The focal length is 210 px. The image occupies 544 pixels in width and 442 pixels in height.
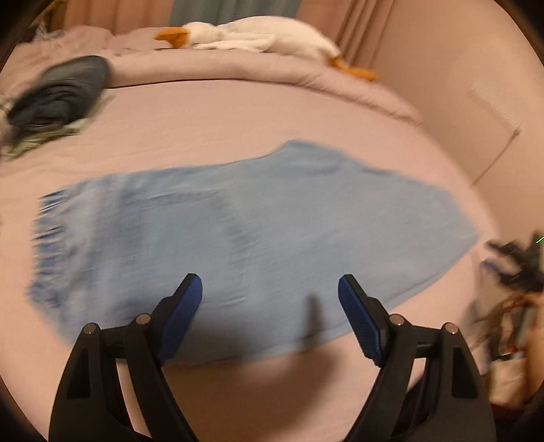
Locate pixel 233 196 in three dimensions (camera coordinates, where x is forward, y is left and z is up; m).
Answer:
(0.202, 0.037, 0.026)

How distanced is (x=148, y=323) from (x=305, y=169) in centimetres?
23.9

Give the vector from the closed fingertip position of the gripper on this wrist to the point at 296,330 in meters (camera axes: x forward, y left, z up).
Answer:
(0.010, -0.019, -0.044)

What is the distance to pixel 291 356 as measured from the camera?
128 millimetres

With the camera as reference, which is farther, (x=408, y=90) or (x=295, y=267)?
(x=408, y=90)

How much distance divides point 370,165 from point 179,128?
316 millimetres

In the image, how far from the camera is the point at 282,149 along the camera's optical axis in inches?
10.83

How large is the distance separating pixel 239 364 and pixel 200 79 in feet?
1.845

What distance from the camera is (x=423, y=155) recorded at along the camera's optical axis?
0.482 meters

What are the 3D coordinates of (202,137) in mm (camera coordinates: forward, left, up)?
(266, 96, 120)

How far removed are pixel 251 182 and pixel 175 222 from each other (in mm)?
88

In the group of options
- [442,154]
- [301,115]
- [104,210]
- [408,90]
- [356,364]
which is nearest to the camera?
[356,364]

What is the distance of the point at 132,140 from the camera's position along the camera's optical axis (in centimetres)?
23.0

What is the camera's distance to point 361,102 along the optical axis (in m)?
0.584

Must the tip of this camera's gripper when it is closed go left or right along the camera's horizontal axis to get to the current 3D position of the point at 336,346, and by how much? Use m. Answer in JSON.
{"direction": "right", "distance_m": 0.050}

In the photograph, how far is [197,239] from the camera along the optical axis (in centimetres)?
16.7

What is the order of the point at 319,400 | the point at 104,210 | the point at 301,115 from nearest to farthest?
the point at 319,400
the point at 104,210
the point at 301,115

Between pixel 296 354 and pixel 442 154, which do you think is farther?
pixel 442 154

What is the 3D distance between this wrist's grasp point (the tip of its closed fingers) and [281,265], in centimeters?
4.2

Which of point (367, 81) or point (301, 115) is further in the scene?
point (367, 81)

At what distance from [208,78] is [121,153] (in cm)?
34.3

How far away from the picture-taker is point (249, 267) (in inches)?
6.43

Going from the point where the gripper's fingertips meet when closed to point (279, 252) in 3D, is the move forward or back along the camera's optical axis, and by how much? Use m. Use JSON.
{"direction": "forward", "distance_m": 0.048}

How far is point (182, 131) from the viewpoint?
0.265 meters

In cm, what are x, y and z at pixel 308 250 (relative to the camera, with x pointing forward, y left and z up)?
(18.7, -3.3, -2.4)

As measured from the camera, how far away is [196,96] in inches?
13.72

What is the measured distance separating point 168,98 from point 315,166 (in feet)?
1.040
